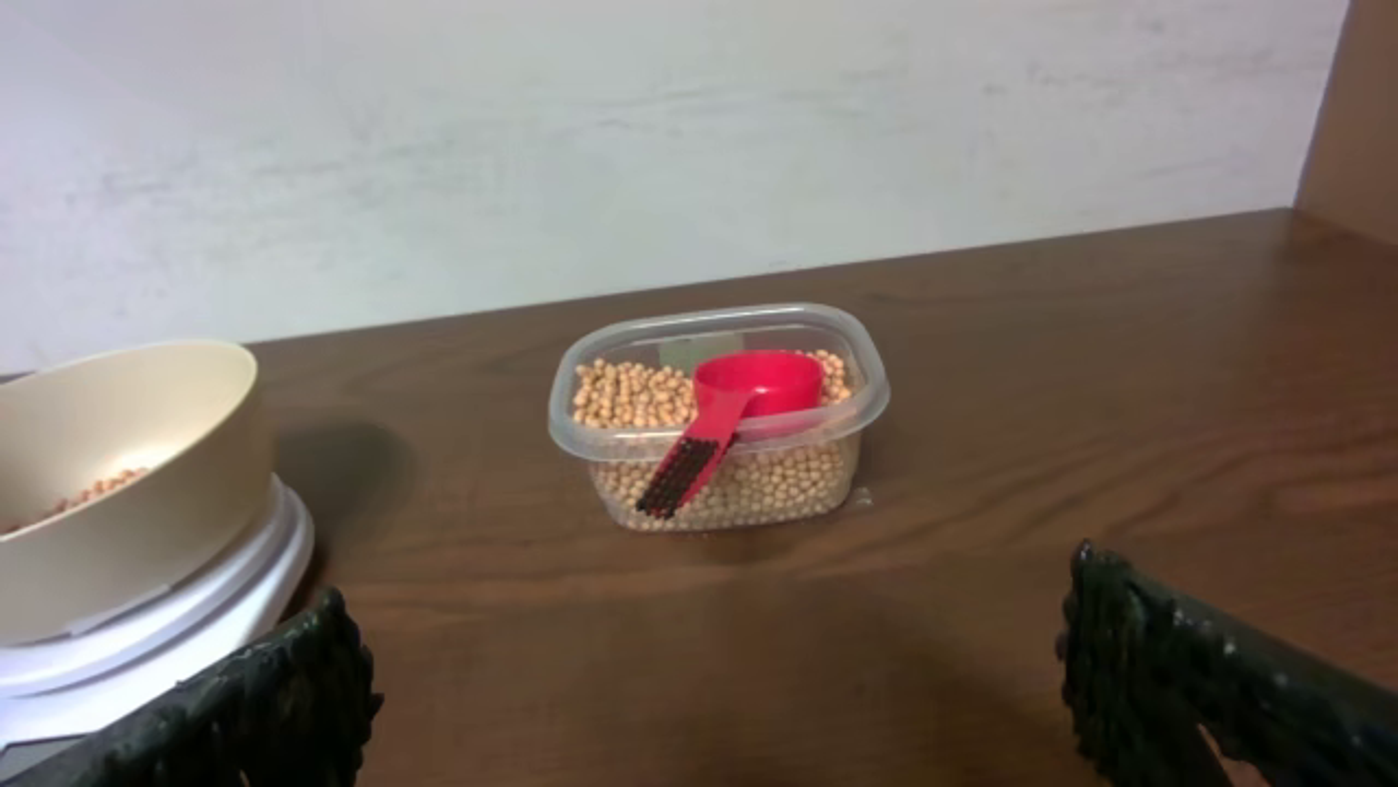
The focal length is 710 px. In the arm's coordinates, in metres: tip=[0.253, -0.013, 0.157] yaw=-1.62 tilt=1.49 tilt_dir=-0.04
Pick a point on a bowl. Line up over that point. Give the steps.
Bowl: at (153, 407)
Going straight down, the gripper lands: below the image
Offset right in the image: about -0.302 m
Offset up in the image: about 0.255 m
Image right, in the arm's axes = (cos(yaw), sin(yaw)) = (cos(-1.62), sin(-1.62)) = (-0.049, -0.999)
Image up, in the arm's axes = (-sin(yaw), cos(yaw)) = (0.999, -0.049)
Move = offset right * image right + offset up * image up = -0.302 * (-0.049, -0.999) + 0.255 * (0.999, -0.049) = (0.270, 0.289) m
New position = tip + move = (0.253, -0.013) + (0.270, 0.289) = (0.523, 0.276) m
Length of the move = sqrt(0.270^2 + 0.289^2) = 0.396 m
Lined up already (within 0.02 m)? 0.396 >= 0.02, so no
